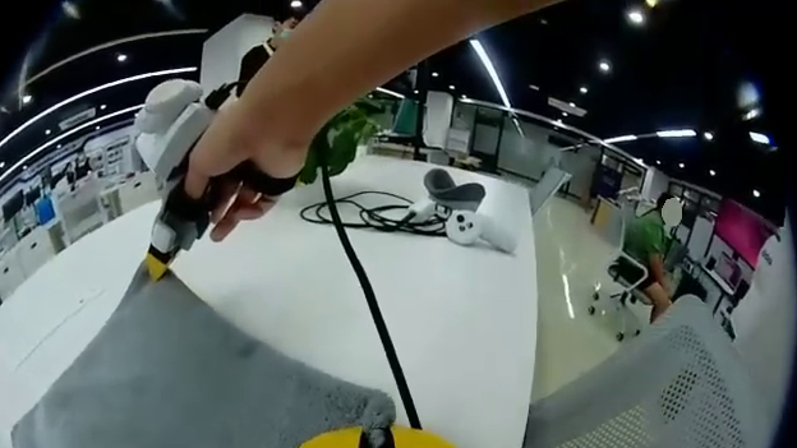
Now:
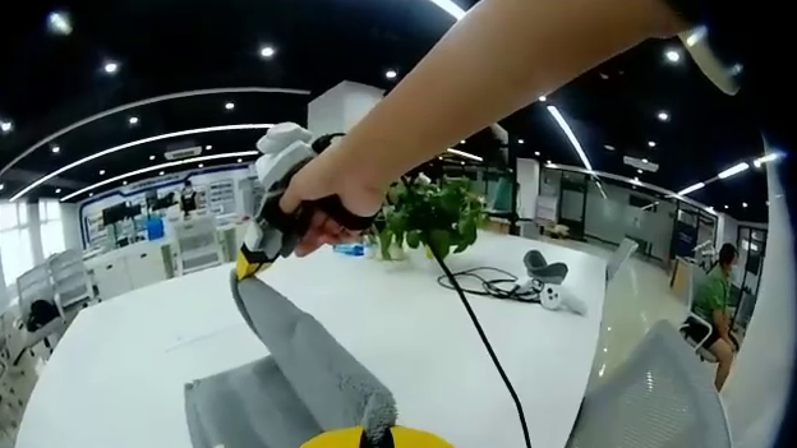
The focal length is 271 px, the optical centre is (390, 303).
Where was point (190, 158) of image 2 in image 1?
[86, 123]
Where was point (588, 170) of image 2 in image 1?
[506, 107]
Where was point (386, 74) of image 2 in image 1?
[291, 4]
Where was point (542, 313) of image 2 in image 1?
[450, 249]
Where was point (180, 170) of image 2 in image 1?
[77, 137]
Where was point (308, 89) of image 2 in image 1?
[205, 28]
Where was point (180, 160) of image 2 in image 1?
[75, 127]
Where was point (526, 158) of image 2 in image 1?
[439, 92]
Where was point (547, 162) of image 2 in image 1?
[462, 97]
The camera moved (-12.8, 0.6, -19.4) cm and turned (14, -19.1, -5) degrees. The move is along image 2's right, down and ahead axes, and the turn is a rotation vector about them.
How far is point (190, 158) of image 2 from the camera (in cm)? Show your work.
Match in image 1: (86, 123)
Lens distortion: too large to triangulate
Estimated depth: about 436.6 cm
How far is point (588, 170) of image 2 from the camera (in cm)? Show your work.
Match in image 1: (506, 107)
Lens distortion: too large to triangulate
Estimated depth: about 478.5 cm
